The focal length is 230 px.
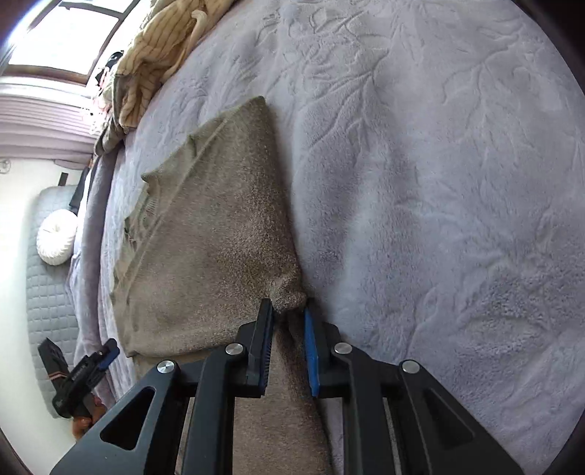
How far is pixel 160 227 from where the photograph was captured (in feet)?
0.672

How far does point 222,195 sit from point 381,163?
10.3 cm

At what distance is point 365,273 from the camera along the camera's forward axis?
0.099 m

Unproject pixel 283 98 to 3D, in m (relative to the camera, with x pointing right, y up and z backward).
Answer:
(-0.002, 0.107, -0.135)

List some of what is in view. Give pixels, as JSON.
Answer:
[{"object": "white round cushion", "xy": [56, 237]}]

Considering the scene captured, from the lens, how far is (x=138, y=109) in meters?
0.339

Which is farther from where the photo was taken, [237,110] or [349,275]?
[237,110]

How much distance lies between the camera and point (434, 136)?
8.0cm

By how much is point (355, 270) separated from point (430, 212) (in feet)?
0.144

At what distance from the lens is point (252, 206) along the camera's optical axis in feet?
0.427

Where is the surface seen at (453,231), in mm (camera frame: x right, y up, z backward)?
(68, 7, -74)

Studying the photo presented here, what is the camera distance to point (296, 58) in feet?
0.419

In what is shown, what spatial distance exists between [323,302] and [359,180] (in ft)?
0.208

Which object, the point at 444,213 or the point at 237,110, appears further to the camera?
the point at 237,110

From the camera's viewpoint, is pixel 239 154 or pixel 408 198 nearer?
pixel 408 198

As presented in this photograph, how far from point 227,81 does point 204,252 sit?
0.552 ft

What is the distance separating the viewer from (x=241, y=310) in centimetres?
13.8

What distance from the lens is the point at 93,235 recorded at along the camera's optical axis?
1.524 feet
